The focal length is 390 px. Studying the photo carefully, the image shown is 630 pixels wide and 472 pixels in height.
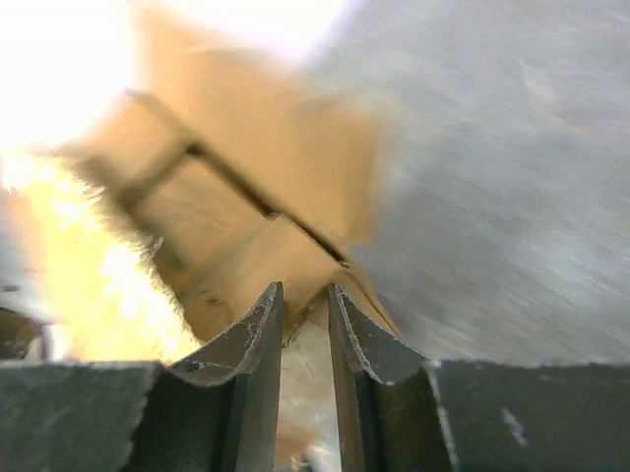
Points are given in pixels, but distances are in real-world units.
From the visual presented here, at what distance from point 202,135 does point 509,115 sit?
21.7 cm

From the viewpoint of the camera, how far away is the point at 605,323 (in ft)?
0.62

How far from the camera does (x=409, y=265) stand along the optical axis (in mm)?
285

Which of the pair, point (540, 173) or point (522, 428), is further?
point (540, 173)

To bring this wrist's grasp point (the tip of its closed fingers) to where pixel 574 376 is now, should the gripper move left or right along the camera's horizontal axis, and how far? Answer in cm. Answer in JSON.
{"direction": "right", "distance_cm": 2.5}

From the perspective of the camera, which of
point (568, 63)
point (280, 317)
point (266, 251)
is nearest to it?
point (280, 317)

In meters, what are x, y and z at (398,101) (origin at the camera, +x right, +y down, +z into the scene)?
(0.082, -0.130, 0.369)

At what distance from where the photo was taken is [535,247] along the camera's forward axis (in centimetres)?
22.7

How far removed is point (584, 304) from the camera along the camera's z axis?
7.84 inches

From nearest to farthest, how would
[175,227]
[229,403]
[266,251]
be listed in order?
[229,403] < [266,251] < [175,227]

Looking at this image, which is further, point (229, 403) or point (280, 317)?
point (280, 317)

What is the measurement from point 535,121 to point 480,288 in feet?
0.40

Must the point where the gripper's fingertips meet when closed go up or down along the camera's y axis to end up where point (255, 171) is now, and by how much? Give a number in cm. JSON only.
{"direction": "up", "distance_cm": 5.2}

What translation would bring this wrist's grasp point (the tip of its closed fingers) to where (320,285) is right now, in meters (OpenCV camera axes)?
(0.005, -0.001, 0.006)

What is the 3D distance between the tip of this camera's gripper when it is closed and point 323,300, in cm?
1.2

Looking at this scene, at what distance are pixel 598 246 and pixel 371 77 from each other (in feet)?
0.96

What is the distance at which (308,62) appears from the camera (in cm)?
48.9

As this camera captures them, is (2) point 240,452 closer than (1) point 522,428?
No

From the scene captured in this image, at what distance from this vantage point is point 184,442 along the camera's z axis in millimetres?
51

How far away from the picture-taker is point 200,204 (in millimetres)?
194

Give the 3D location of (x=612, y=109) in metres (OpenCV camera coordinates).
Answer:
(0.180, -0.077, 0.229)

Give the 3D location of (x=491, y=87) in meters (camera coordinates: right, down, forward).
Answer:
(0.139, -0.117, 0.298)

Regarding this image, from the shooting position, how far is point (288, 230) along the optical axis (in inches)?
6.59

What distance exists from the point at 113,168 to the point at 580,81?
0.30m

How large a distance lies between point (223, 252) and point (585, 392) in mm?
163

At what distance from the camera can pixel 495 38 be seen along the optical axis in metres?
0.32

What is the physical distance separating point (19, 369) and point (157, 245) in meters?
0.18
